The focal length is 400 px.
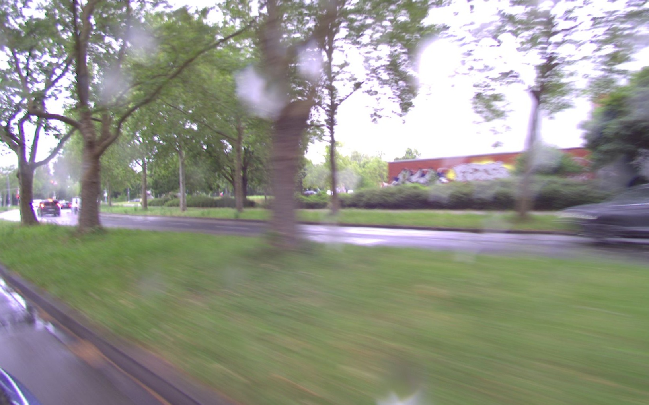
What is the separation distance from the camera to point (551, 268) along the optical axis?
6071 millimetres

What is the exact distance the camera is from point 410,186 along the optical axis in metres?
34.5

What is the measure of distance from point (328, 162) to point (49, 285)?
5805 cm

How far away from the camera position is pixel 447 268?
277 inches

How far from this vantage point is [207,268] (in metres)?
8.77

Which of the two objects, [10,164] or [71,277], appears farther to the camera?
[10,164]

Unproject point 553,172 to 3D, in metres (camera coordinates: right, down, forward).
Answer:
(14.35, -1.81, 24.43)

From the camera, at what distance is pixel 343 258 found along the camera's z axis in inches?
335

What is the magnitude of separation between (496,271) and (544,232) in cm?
950

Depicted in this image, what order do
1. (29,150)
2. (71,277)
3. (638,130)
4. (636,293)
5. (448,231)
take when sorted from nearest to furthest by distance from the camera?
1. (636,293)
2. (71,277)
3. (448,231)
4. (638,130)
5. (29,150)

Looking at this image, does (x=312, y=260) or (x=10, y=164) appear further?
(x=10, y=164)

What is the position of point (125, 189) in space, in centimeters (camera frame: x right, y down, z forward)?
(-3032, -199, 6159)

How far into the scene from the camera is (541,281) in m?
5.81

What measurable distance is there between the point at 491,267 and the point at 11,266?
1160cm

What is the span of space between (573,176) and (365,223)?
1353cm

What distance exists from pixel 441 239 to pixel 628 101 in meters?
13.2

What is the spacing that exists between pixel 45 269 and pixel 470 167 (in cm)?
2885

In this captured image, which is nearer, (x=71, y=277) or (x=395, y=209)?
(x=71, y=277)

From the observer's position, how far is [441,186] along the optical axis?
32.8 m

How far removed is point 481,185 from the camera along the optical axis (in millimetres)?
30920

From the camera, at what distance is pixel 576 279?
5746 mm

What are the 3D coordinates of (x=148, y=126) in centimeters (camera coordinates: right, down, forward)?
(-1185, -499, 2713)

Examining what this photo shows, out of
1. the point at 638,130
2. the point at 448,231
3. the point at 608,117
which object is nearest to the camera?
the point at 448,231
